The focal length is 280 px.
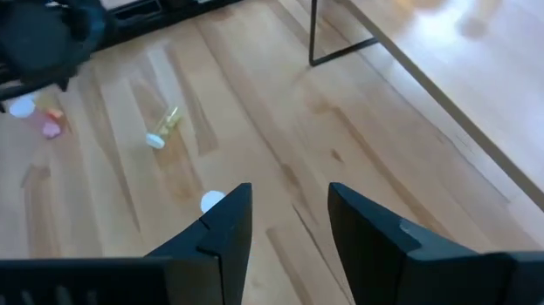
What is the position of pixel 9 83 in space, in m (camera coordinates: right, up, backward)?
(-0.423, 0.112, -0.449)

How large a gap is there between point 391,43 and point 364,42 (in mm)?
219

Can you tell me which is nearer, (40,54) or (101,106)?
(40,54)

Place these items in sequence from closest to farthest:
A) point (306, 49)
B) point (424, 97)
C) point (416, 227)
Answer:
point (416, 227) → point (424, 97) → point (306, 49)

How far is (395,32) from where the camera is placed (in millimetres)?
274

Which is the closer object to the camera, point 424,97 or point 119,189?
point 119,189

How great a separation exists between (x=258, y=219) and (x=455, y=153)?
26.8 cm

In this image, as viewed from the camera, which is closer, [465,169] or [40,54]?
[40,54]

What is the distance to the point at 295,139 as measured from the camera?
38.8cm

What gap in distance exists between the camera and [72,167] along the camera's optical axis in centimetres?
37.8

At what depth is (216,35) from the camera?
1.620ft

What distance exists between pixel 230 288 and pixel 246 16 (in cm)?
52.8

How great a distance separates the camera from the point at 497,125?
0.723 ft

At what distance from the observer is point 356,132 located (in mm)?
390

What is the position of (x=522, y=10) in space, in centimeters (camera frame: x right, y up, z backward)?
(25.2, 14.3, -28.3)

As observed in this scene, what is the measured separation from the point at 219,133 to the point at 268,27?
0.751 ft

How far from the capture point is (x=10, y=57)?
0.706 ft

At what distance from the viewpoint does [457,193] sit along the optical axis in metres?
0.344

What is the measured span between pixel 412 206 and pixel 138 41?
504 mm

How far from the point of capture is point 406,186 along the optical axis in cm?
35.1

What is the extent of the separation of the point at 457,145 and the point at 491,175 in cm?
5.3

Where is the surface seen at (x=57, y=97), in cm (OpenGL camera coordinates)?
(-33.7, 8.7, -43.9)

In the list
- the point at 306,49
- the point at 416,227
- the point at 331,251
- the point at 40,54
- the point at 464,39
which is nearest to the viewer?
the point at 416,227
